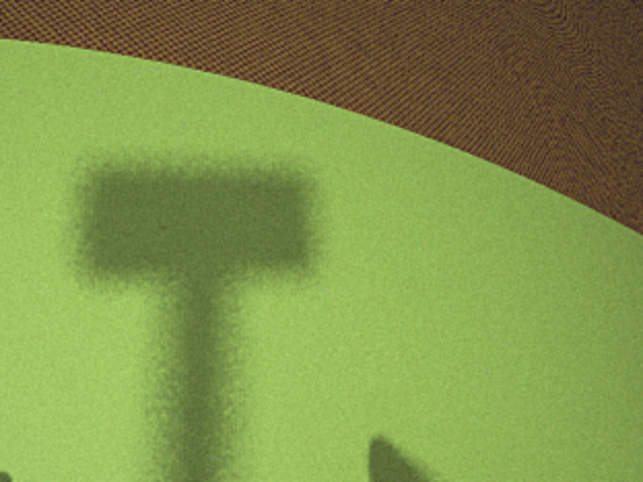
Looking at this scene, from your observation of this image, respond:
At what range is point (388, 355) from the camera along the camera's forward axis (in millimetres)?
166

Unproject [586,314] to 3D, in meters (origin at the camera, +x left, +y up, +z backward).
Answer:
(-0.133, -0.030, -0.242)

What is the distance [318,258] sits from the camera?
16.5cm

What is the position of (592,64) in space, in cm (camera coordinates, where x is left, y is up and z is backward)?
(-130.4, 87.0, -225.3)

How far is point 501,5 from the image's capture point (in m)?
1.909

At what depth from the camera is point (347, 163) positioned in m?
0.188

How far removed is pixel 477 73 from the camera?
5.063 ft

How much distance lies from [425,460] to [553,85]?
2008mm

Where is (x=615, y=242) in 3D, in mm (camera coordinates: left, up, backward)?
(-177, 6, -289)

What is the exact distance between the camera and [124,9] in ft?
3.157

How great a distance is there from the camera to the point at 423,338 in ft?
0.579

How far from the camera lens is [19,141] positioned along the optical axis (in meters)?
0.129

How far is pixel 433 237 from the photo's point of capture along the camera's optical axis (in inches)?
7.77
